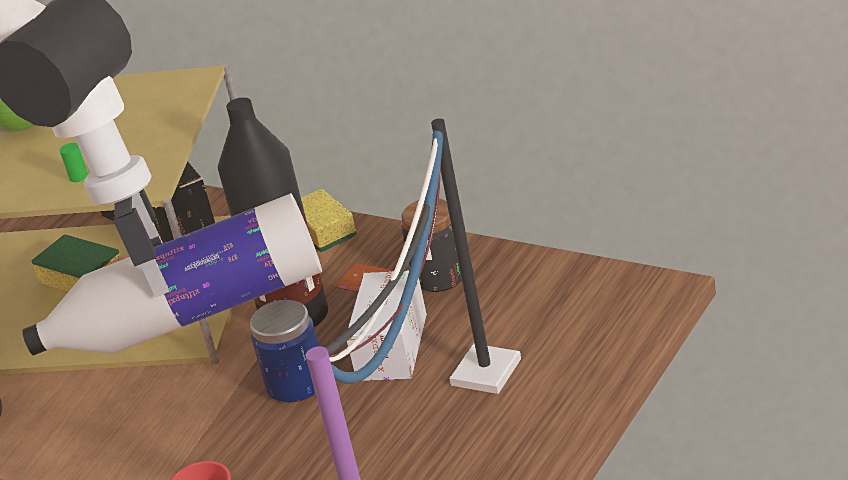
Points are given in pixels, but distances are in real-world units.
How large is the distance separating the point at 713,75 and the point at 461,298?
174.3cm

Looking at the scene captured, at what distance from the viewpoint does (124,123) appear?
2266 millimetres

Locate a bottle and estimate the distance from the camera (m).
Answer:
[190,277], 1.830 m

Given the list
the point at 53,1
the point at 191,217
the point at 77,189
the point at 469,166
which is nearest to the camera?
the point at 53,1

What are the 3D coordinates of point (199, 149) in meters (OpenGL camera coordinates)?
(-0.493, 0.199, -3.958)

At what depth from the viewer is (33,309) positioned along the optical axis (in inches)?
93.68

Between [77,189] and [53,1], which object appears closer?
[53,1]

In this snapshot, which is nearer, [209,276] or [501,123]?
[209,276]

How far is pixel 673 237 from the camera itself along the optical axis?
337.8 cm

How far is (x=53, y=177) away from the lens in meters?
2.184

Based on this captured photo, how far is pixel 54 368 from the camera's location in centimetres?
226.7

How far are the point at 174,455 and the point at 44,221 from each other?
61.3 centimetres

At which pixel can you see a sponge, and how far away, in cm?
(327,220), 238.2 cm

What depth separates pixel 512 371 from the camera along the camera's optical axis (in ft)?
6.917

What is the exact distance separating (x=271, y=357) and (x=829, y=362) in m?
1.252

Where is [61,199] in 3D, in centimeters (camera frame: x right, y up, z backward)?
(-43.0, 4.8, -213.7)

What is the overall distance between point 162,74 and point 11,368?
0.427 m

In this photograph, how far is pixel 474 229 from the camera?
3514mm

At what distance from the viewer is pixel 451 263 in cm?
224.6
